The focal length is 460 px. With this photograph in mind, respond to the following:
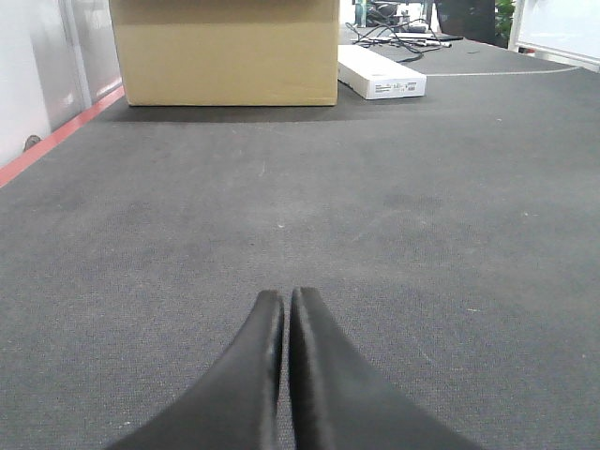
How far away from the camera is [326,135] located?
0.81 m

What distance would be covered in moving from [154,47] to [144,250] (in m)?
0.61

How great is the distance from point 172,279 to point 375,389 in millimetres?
365

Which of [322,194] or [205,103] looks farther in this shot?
[205,103]

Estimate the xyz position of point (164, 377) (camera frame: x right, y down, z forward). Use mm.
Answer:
(-86, 117, 315)

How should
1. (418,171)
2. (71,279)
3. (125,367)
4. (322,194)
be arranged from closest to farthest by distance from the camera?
(125,367), (71,279), (322,194), (418,171)

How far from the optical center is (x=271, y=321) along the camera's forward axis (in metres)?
0.10

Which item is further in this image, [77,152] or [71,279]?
[77,152]

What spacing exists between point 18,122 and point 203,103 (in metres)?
0.35

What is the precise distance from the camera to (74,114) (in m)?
1.00

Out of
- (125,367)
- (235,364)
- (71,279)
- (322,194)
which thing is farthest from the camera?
(322,194)

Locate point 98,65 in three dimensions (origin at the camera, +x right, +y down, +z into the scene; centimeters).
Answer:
(-46.9, -34.0, 113.3)

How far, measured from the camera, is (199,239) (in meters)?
0.48

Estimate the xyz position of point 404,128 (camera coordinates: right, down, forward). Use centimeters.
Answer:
(20.3, -13.6, 83.2)

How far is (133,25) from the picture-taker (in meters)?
0.91

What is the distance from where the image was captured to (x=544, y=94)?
1.06m

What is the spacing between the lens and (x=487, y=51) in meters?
1.68

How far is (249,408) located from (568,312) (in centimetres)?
38.0

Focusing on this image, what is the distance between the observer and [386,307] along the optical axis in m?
0.38

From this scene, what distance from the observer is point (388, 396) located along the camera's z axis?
73mm

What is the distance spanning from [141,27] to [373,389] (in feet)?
3.18

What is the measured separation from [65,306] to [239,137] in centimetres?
47.4

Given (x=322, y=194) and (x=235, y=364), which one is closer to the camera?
(x=235, y=364)
